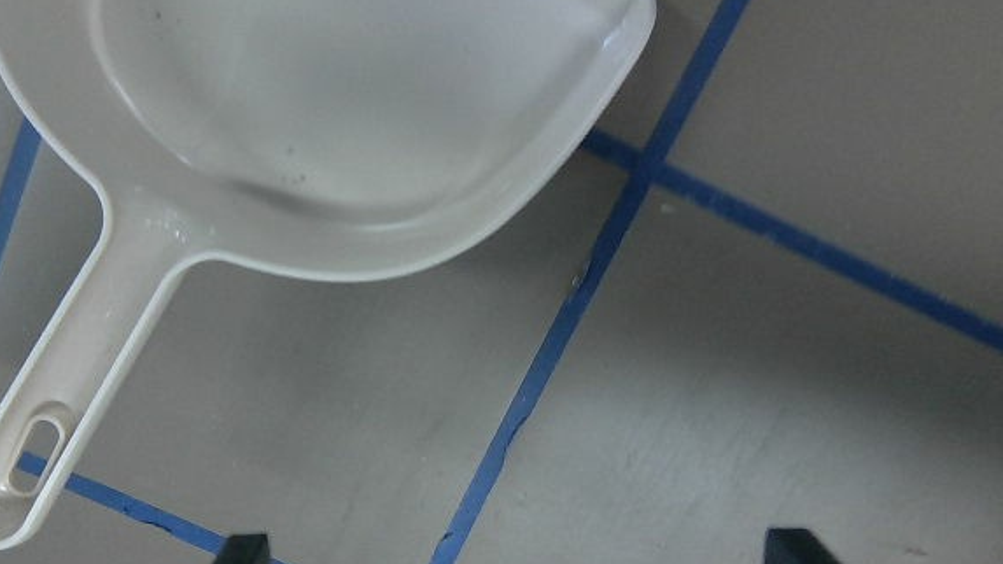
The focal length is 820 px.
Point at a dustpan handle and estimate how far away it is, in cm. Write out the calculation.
Location: (55, 401)
Edge pixels: (31, 354), (110, 398)
Size in the image = sqrt((110 - 31)**2 + (398 - 354)**2) = 90 px
Actual size ~ 3.0 cm
Depth = focal length * actual size / size in the image = 820 * 3.0 / 90 = 27.3 cm
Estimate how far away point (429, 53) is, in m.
0.33
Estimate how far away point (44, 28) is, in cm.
29.7
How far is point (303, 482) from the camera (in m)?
0.38
